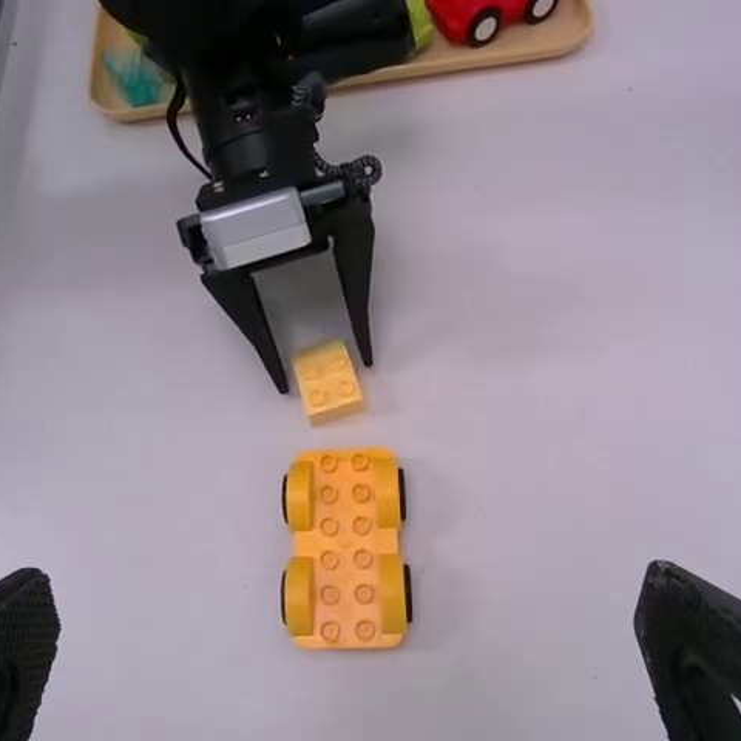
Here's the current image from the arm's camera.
### Give me the range from the camera to the yellow block located at (326, 371). Tell me briefly.
33.3 centimetres from the camera.

### What would you say the width of the yellow block located at (326, 371) is? Tell me briefly.
3.1 centimetres or so.

